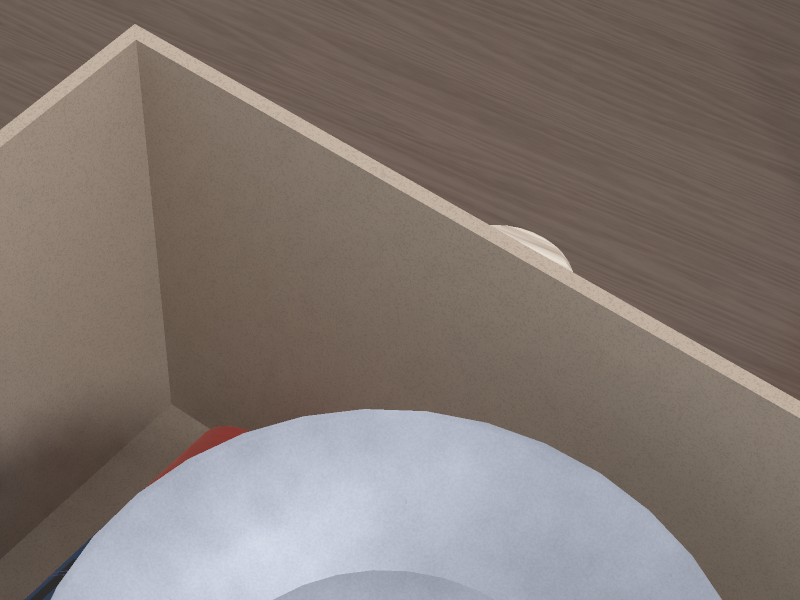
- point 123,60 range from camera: 101 centimeters.
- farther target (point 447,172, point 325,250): Point 447,172.
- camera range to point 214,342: 112 centimeters.
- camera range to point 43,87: 265 centimeters.
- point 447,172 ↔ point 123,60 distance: 157 centimeters.
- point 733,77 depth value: 266 centimeters.
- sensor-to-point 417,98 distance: 264 centimeters.
